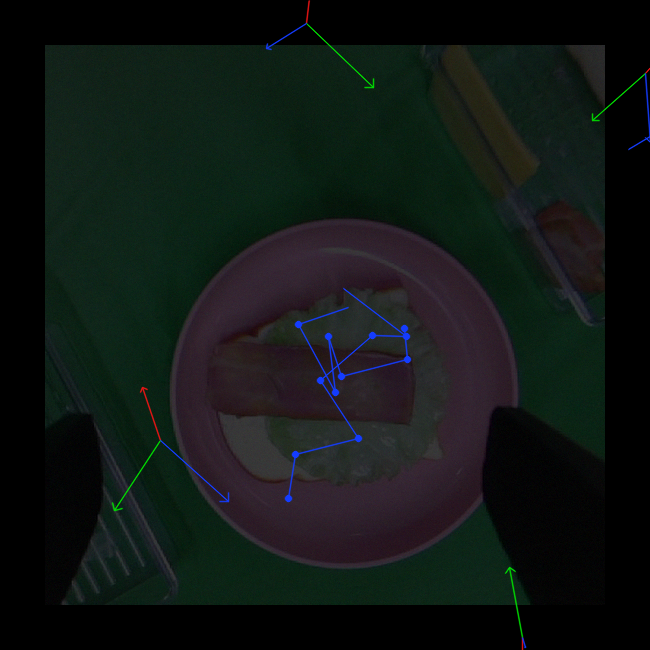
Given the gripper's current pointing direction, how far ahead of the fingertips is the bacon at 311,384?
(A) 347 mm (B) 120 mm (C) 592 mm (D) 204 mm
(D) 204 mm
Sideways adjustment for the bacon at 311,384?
Right: 15 mm.
